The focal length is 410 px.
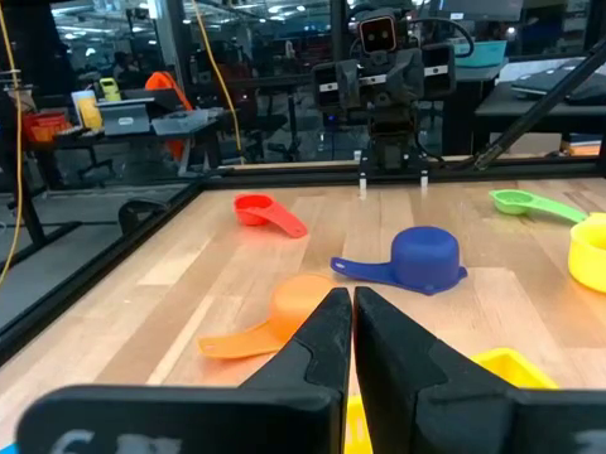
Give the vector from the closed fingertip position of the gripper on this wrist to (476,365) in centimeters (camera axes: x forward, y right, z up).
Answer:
(-4.5, 1.6, -0.2)

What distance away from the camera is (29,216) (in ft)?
9.572

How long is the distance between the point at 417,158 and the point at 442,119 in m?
0.417

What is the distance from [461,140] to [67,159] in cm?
412.7

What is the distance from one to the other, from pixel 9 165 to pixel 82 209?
140.3 cm

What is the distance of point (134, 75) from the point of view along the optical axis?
3.218 meters

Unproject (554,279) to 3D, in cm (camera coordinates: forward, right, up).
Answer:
(41.4, 26.0, -5.4)

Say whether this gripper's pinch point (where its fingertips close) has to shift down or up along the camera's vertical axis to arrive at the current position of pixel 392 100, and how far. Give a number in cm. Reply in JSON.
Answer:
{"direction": "up", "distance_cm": 19.3}

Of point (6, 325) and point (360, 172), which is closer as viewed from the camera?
point (6, 325)

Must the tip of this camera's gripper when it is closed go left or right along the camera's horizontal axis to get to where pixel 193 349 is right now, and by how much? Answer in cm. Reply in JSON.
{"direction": "left", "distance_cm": 11.0}

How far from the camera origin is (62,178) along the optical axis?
4.108 m

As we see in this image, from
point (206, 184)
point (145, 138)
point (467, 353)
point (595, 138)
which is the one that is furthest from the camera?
point (145, 138)

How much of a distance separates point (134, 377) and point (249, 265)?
20.0 centimetres

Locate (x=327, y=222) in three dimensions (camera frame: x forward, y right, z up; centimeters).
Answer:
(60.8, 3.7, 0.6)

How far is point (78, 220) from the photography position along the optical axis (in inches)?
134.93

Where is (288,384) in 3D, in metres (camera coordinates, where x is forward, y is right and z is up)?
(0.058, -0.002, -0.023)

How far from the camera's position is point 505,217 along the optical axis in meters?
0.564

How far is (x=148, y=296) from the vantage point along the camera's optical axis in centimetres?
45.8

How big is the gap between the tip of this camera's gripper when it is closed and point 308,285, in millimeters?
266

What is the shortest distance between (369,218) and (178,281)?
28.3 centimetres

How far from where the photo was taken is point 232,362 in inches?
13.57

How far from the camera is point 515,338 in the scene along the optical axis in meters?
0.337

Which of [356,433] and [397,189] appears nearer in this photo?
[356,433]

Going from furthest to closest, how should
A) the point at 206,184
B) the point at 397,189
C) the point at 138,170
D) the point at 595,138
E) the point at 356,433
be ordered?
the point at 138,170, the point at 595,138, the point at 206,184, the point at 397,189, the point at 356,433

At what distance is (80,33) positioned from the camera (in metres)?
3.191

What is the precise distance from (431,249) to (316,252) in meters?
0.159
